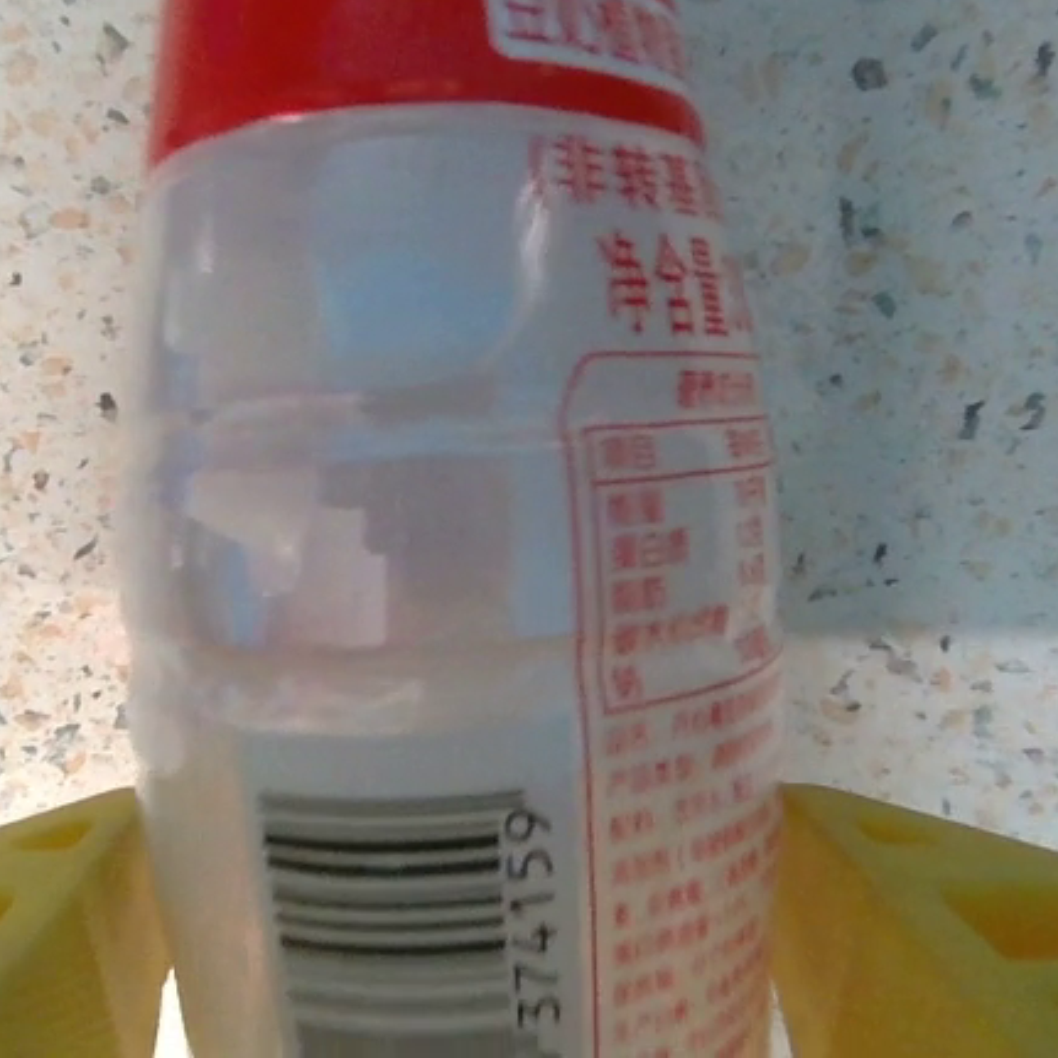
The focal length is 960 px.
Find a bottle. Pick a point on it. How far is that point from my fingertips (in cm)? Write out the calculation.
Where the fingertips would meet: at (467, 835), depth ≈ 9.3 cm
Bottle: at (452, 553), depth ≈ 6.6 cm
Ahead = object depth - fingertip depth = 6.6 - 9.3 = -2.7 cm
Right of the fingertips ≈ -0.1 cm
Down from the fingertips ≈ -2.9 cm
Distance = √(ahead² + right² + down²) = √((-2.7)² + (-0.1)² + (-2.9)²) = 4.0 cm
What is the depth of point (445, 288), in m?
0.067
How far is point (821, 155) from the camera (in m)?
0.104
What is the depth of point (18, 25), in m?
0.108
